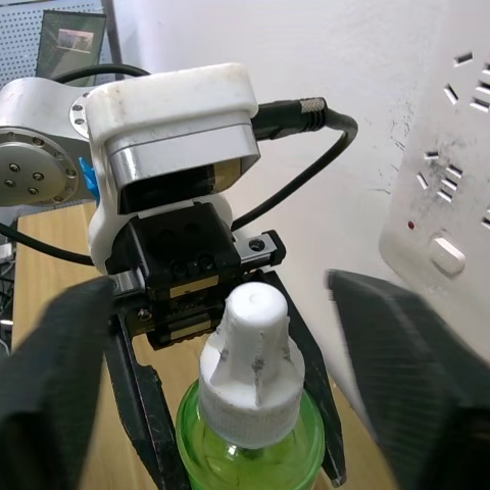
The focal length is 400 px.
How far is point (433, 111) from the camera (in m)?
0.173
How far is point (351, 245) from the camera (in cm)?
29.9
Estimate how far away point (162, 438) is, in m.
0.118
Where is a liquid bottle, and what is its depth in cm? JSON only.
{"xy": [248, 424], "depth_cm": 9.9}
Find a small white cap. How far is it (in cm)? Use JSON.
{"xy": [251, 361], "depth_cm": 9.3}
